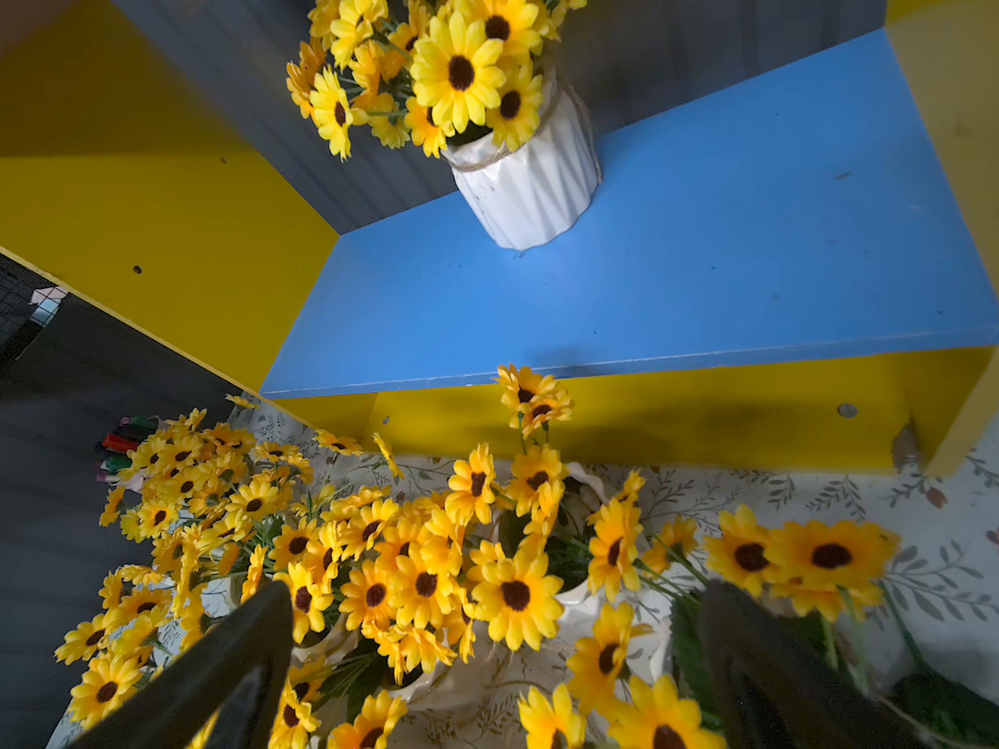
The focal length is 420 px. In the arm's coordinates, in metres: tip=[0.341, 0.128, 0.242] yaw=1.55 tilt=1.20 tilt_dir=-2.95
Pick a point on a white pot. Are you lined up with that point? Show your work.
White pot: pixel (527, 191)
Spot straight below the gripper: (611, 653)
Offset right in the picture ≈ -0.005 m
Offset up in the picture ≈ 0.230 m
Picture right, in the arm's axes = (cos(yaw), sin(yaw)) = (cos(1.55), sin(1.55)) = (0.021, 1.000)
Picture up, in the arm's axes = (-sin(yaw), cos(yaw)) = (-1.000, 0.021)
Move = offset right × picture right + offset up × picture up = -0.005 × (0.021, 1.000) + 0.230 × (-1.000, 0.021) = (-0.230, 0.000) m
Target = tip + move = (0.341, 0.128) + (-0.230, 0.000) = (0.111, 0.128) m
Length of the move = √((-0.230)² + 0.000²) = 0.230 m
Lined up (within 0.02 m)? 0.230 ≥ 0.02, so no
